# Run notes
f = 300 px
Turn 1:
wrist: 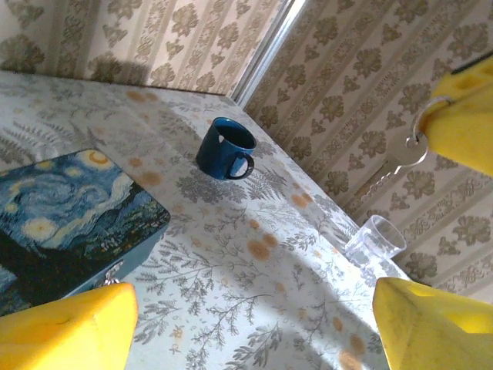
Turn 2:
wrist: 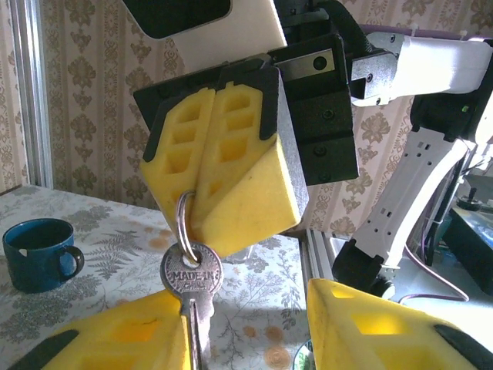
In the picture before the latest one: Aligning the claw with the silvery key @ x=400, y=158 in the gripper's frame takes seven centimetres to the right and two centimetres up.
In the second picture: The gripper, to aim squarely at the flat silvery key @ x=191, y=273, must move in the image up.
